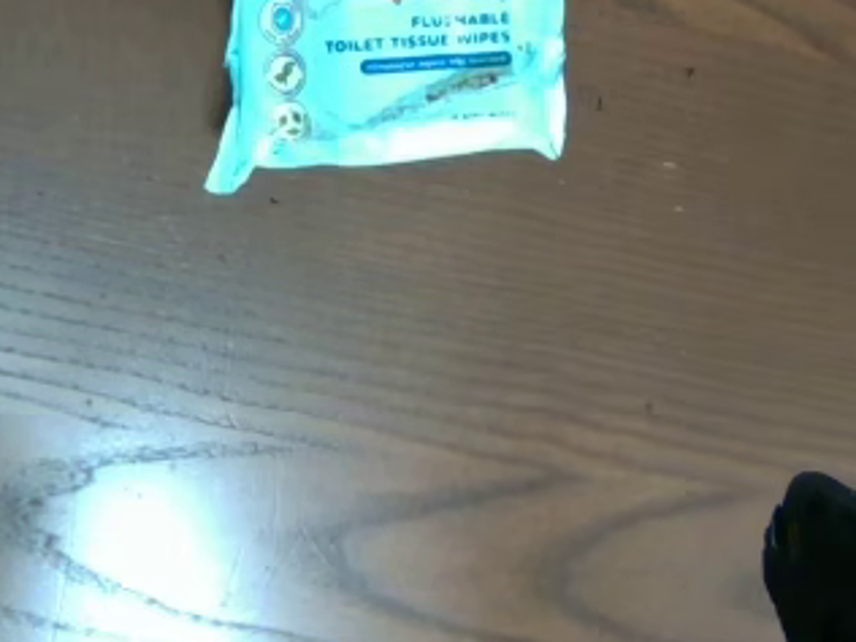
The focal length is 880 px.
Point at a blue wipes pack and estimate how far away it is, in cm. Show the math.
Pixel: (396, 55)
Endpoints: (228, 67), (563, 36)
Size in the image = √((563 − 228)² + (67 − 36)²) = 336 px
Physical size ≈ 10.9 cm
Depth = focal length × physical size ÷ size in the image = 880 × 10.9 ÷ 336 = 28.5 cm
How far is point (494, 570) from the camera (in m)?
0.352
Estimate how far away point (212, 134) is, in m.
0.298
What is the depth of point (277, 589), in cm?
33.3
